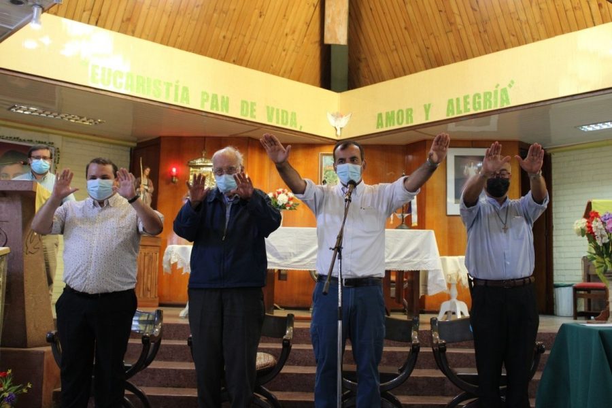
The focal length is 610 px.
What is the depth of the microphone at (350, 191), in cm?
301.8
